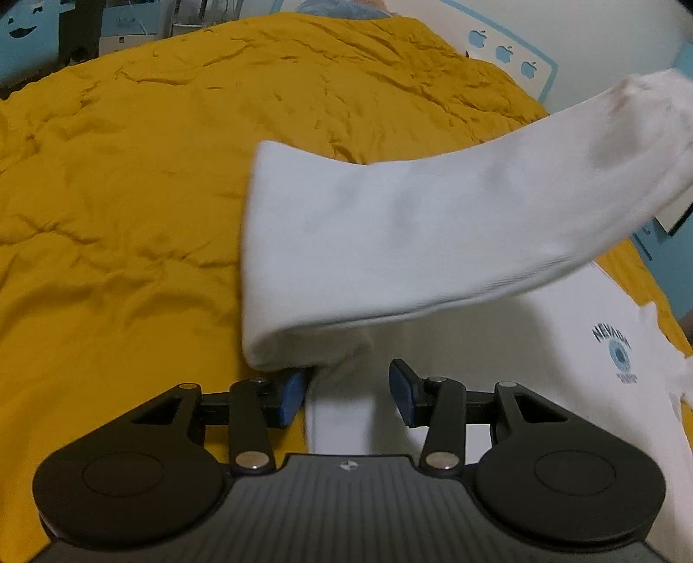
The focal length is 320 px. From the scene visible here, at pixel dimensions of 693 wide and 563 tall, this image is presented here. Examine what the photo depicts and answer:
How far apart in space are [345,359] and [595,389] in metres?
0.266

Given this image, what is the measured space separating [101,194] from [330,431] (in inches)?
8.93

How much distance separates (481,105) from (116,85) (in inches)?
44.16

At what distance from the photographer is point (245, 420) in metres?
0.078

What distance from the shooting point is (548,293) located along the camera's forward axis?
1.032ft

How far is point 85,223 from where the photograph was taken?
0.160 metres

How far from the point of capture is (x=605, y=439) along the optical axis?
0.054 meters

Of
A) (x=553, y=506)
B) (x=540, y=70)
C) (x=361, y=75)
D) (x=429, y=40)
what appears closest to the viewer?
(x=553, y=506)

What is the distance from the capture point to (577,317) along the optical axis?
0.310 m

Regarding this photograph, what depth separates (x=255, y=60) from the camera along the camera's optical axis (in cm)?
53.3

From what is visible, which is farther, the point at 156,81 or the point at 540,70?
the point at 540,70

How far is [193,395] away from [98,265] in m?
0.125

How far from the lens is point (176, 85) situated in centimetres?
34.2

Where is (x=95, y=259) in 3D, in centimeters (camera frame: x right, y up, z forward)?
(-15.2, 1.9, 14.9)

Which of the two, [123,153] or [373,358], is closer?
[373,358]

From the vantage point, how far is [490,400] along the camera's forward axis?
0.310 ft

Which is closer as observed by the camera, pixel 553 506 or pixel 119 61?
pixel 553 506

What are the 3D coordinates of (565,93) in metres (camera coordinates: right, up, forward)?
(1.327, 1.209, 1.373)

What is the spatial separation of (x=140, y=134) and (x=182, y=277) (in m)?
0.202

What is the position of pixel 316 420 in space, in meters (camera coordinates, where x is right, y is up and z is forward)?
(-0.016, -0.063, 0.147)

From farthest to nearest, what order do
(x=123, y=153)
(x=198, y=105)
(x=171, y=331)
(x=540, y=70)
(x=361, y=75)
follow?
(x=540, y=70) → (x=361, y=75) → (x=198, y=105) → (x=123, y=153) → (x=171, y=331)

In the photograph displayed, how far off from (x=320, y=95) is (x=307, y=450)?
51.6cm

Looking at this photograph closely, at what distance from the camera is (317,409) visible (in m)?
0.152
